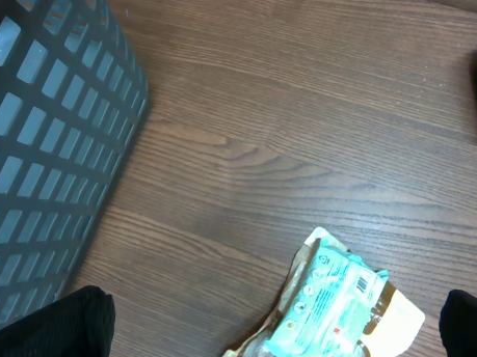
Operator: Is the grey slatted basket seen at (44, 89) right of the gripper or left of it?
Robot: left
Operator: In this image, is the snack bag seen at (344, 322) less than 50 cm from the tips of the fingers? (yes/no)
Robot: Yes.
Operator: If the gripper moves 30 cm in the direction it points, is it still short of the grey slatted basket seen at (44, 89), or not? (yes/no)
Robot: No.
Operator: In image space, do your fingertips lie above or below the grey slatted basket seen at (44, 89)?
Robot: Below.
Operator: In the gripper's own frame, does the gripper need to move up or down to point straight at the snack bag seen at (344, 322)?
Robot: Down.
